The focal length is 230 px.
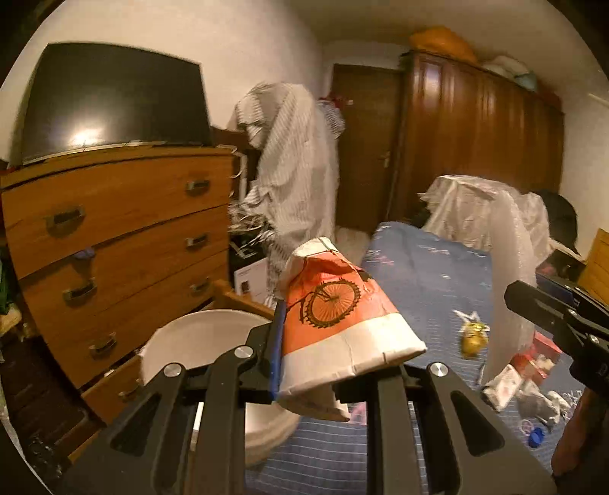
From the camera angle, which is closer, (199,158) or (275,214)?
(199,158)

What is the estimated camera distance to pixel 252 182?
1.220 meters

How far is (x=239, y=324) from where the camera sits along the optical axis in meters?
0.380

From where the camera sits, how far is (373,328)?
7.2 centimetres

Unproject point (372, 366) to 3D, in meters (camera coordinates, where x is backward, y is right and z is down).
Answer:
(-0.062, 0.019, 0.034)

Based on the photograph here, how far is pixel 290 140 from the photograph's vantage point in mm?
1222

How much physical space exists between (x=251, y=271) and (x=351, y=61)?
266.8 cm

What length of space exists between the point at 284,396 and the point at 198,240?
2.382 ft

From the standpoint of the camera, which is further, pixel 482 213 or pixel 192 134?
pixel 482 213

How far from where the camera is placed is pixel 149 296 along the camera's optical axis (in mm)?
560

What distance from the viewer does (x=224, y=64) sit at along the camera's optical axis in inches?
36.97

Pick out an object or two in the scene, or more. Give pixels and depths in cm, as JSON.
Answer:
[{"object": "heap beneath pale sheeting", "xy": [476, 209], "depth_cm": 135.0}]

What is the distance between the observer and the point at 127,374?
1.536 ft

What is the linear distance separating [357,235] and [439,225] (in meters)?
1.203

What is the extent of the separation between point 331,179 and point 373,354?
1874 mm

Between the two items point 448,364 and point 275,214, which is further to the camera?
point 275,214

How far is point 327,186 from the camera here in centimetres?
169.3

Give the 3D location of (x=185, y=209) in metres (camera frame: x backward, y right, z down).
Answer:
(-0.618, -0.361, -0.131)
